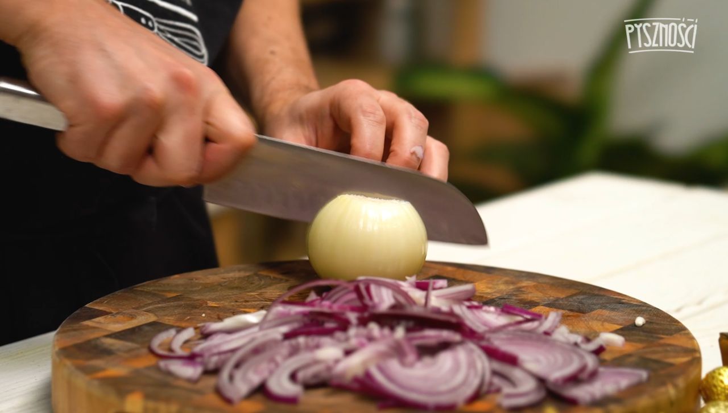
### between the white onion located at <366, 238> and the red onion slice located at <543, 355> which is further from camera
The white onion

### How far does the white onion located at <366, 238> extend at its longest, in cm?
About 7.8 cm

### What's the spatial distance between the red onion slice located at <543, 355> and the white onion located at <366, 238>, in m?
About 0.172 m

